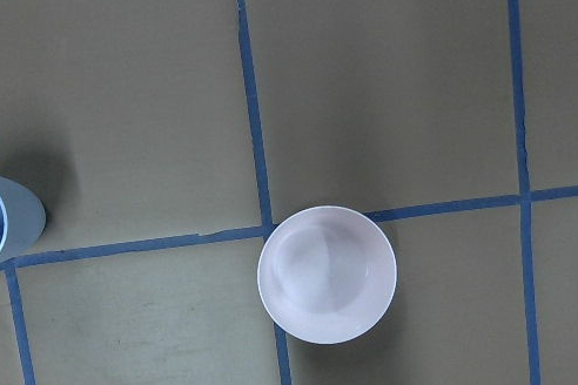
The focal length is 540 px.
- Is the pale pink bowl more than 0.2 m in width? True or false?
= False.
- I'd like the distance from the camera to the pale pink bowl. Use m. Leave out the unit.
= 0.505
